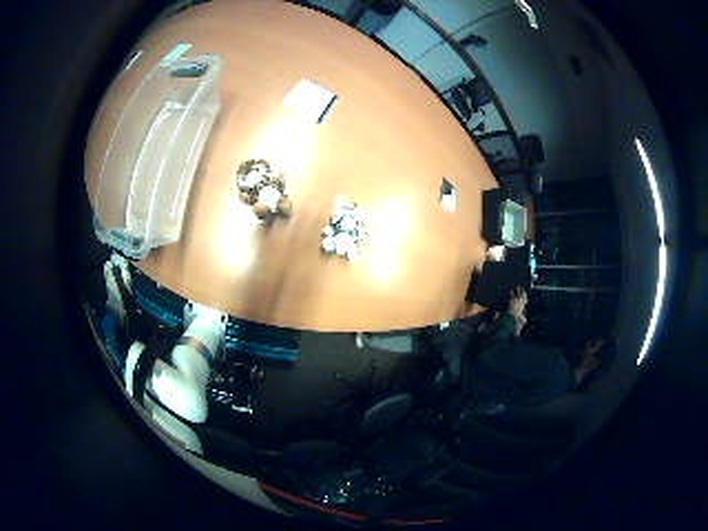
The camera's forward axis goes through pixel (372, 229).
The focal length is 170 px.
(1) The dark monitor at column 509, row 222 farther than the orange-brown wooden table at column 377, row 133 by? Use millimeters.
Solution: The depth gap between the orange-brown wooden table at column 377, row 133 and the farther dark monitor at column 509, row 222 is 587 millimeters.
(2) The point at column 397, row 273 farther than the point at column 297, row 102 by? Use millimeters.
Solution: The depth gap between the point at column 297, row 102 and the farther point at column 397, row 273 is 195 millimeters.
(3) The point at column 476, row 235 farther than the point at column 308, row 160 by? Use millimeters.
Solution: The depth gap between the point at column 308, row 160 and the farther point at column 476, row 235 is 606 millimeters.
